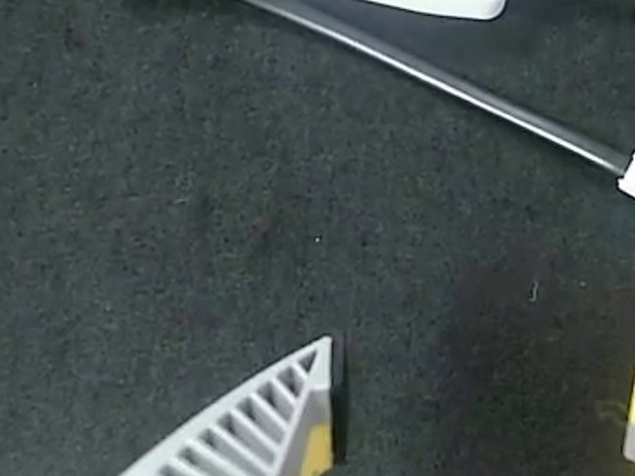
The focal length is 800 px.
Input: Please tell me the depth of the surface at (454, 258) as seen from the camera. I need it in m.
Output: 0.167
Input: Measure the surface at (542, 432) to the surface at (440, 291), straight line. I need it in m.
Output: 0.035
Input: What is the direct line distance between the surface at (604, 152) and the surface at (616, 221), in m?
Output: 0.015
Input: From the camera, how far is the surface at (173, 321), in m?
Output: 0.174
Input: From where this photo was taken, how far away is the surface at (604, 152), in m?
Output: 0.161
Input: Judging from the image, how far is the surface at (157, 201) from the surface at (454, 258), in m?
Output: 0.066
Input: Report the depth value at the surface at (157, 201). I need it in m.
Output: 0.179
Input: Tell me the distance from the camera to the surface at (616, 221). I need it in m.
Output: 0.164
